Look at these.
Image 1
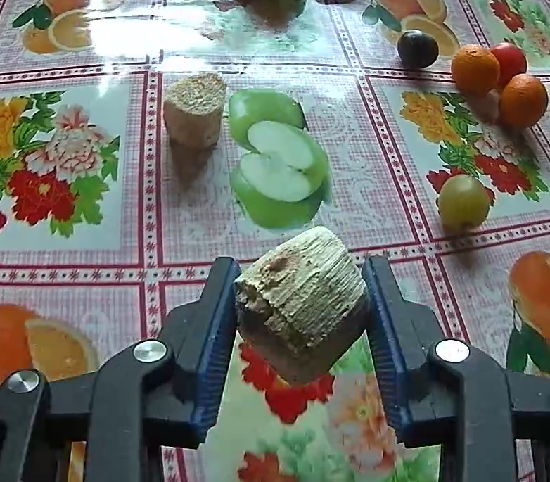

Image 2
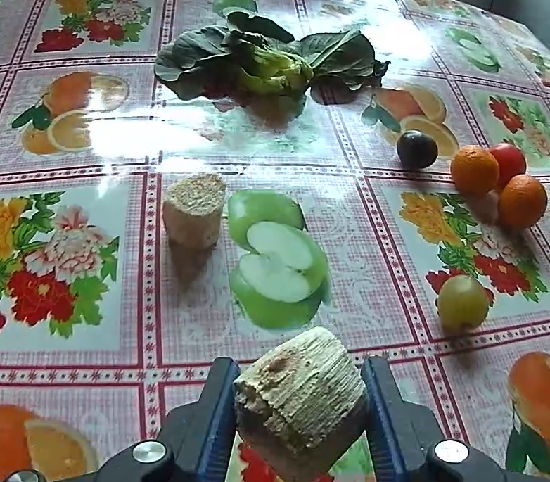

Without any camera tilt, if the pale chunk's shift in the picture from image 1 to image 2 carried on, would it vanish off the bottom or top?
bottom
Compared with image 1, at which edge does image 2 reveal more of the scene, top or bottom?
top
